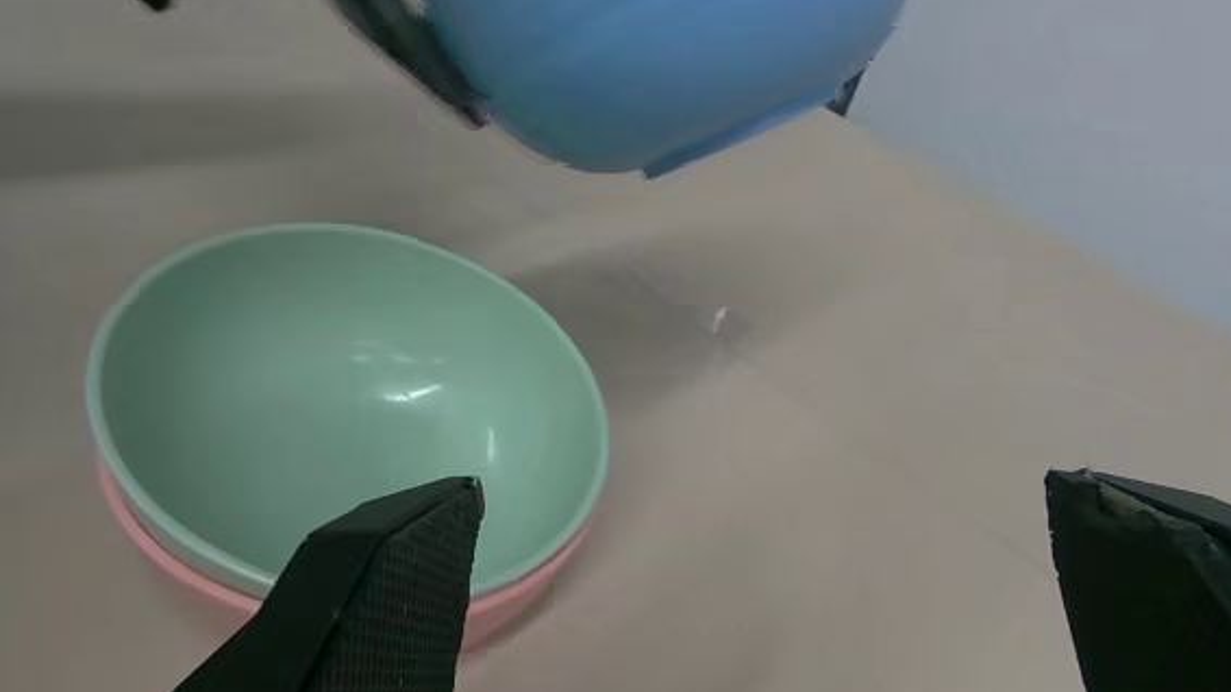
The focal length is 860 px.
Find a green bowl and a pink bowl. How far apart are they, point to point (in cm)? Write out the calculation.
Green bowl: at (292, 375), depth ≈ 26.9 cm
Pink bowl: at (486, 627), depth ≈ 25.1 cm
Gap across the image ≈ 9.9 cm
Depth gap = 26.9 − 25.1 = 1.8 cm
Total distance = √(gap across the image² + depth gap²) = √(9.9² + 1.8²) = 10.1 cm
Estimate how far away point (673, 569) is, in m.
0.29
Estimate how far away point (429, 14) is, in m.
0.23
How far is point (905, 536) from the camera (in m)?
0.35
